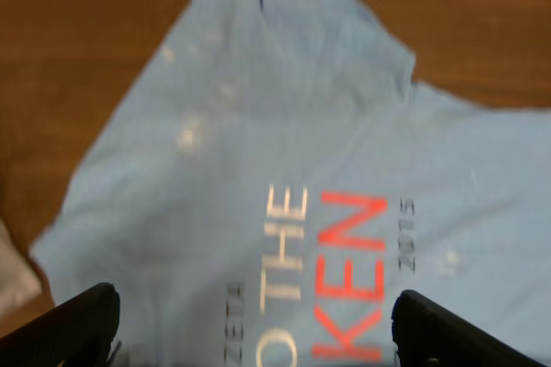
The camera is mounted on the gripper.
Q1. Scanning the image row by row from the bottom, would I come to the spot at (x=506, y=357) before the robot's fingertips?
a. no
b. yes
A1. b. yes

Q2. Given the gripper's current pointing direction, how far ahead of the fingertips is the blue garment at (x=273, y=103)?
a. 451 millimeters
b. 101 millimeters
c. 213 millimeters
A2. c. 213 millimeters

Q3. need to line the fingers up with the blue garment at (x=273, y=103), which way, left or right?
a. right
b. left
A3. a. right

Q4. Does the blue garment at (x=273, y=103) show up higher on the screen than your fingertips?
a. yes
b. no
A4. a. yes

